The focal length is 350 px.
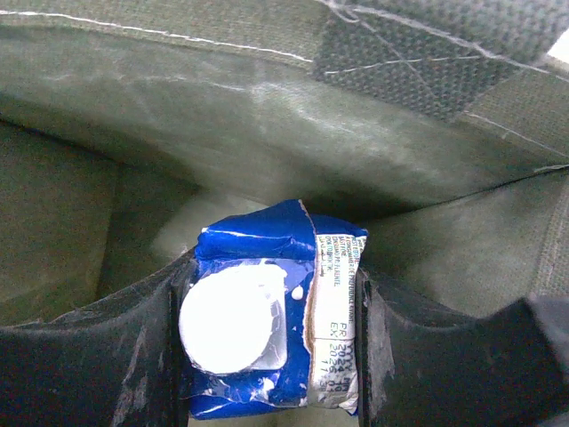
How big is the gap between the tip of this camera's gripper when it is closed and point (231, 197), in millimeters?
196

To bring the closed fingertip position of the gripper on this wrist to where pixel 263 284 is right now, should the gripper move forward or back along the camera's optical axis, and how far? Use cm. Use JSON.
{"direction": "back", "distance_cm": 4.1}

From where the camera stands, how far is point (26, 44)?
0.102m

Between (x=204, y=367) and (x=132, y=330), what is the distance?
0.086ft

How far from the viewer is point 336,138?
131mm

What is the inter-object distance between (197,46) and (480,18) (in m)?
0.067

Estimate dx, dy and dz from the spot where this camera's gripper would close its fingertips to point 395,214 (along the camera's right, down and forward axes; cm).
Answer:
(6.4, -1.5, 5.7)

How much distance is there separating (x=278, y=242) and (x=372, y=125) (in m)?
0.049

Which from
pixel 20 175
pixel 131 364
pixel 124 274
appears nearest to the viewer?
pixel 131 364

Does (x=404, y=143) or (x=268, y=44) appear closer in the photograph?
(x=268, y=44)

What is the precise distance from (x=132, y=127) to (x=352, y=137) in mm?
115

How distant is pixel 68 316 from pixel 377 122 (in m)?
0.098

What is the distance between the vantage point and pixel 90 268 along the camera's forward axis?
287 mm

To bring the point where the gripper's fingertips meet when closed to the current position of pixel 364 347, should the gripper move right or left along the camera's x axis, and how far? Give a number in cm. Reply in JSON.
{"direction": "right", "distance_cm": 2.5}

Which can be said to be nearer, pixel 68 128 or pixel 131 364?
pixel 131 364

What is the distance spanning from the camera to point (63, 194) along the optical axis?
233 mm

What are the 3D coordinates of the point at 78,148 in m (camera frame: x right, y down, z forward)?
(-0.151, -0.045, 0.247)

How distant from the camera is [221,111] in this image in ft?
0.440

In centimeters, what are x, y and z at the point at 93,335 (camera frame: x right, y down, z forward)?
(-3.4, 2.2, 6.0)

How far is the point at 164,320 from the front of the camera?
0.315 feet

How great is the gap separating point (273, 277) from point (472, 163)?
7.8cm

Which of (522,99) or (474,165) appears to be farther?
(474,165)

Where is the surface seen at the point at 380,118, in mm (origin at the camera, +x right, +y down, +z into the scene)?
(27, -28, 108)

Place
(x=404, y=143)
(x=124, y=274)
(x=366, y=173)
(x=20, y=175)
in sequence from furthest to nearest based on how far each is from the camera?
(x=124, y=274), (x=20, y=175), (x=366, y=173), (x=404, y=143)

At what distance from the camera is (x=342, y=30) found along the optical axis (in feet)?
0.245

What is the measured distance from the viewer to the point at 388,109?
10.1 centimetres

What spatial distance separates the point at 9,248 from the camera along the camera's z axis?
186mm
